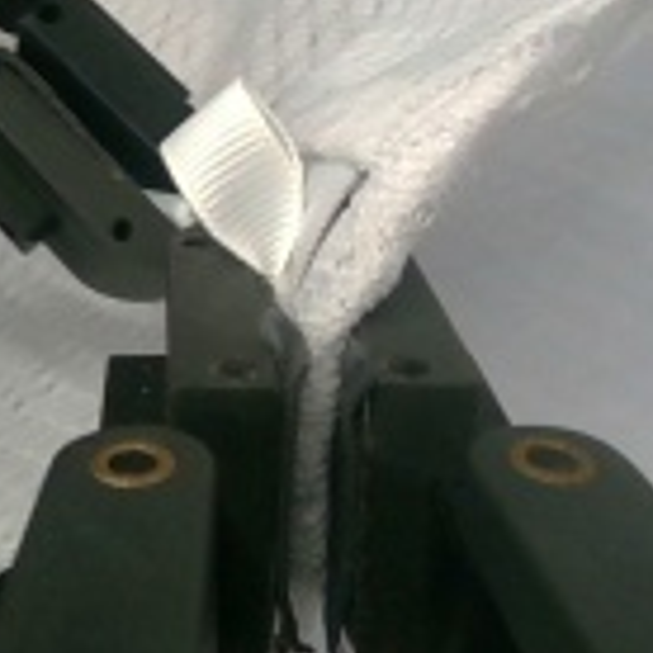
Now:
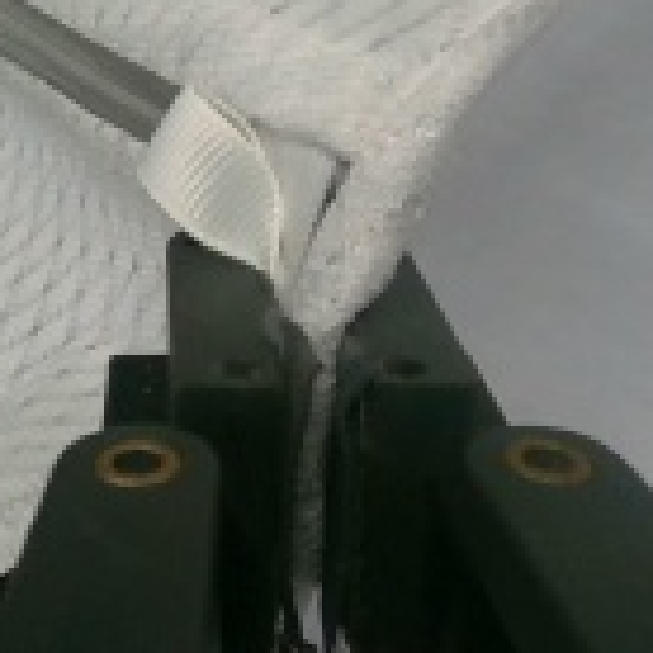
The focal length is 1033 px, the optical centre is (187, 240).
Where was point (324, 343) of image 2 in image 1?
moved
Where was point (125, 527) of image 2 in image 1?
on the gripper
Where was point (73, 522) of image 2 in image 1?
on the gripper
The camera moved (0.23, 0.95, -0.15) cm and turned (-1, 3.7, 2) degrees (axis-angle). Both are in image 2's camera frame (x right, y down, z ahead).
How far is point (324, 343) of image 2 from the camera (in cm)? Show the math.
Same point in image 1: it moved, so can't triangulate
Depth by eye ~ 9.3 cm
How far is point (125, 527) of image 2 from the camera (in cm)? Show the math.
Same point in image 1: it moves with the camera, so can't triangulate
Depth by eye ~ 6.5 cm
